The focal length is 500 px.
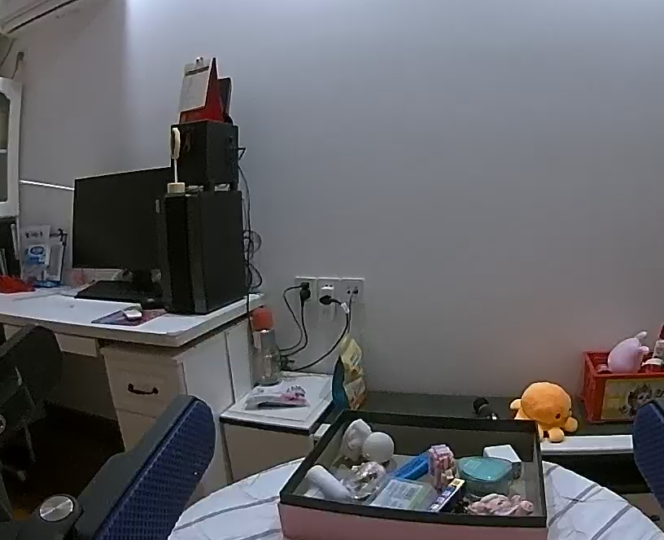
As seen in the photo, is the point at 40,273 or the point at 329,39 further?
the point at 40,273

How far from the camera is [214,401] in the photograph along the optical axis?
57.80 inches

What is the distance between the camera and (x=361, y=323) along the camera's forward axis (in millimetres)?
1712

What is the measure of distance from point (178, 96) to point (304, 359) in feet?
3.690

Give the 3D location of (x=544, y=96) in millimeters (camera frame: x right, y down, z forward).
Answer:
(658, -553, 1418)

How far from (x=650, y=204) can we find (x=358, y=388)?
112.5 centimetres

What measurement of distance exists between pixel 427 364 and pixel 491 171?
675mm

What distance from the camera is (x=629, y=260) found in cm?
139.4

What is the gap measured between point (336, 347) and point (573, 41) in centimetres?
130.6

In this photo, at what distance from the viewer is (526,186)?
1.476 metres

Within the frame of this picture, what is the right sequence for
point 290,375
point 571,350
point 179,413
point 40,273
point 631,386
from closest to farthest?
point 179,413 < point 631,386 < point 571,350 < point 290,375 < point 40,273

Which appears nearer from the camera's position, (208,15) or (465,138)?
(465,138)

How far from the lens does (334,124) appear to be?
1.651m

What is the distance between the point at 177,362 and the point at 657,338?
1.486 m

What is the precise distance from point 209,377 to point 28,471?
1135mm

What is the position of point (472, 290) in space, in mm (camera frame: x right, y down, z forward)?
(450, 67, 1575)

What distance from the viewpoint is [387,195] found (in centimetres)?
162.4

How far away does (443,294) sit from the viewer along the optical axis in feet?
5.270

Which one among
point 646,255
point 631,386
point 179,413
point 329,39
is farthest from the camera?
point 329,39

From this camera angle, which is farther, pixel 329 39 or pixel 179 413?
pixel 329 39

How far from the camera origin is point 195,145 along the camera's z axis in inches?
59.41

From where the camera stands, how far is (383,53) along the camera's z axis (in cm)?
156.7

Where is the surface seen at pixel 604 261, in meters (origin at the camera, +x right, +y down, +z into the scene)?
(0.855, -0.026, 1.423)
